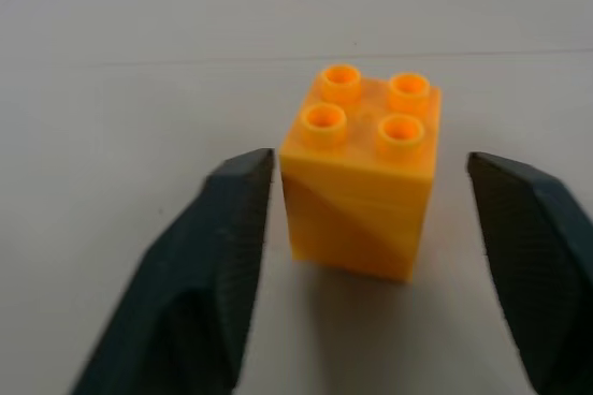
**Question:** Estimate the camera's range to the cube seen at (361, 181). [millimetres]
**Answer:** 90 millimetres

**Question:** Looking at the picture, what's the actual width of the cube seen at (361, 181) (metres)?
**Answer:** 0.033 metres

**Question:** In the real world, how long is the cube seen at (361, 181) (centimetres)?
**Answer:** 4.9 centimetres

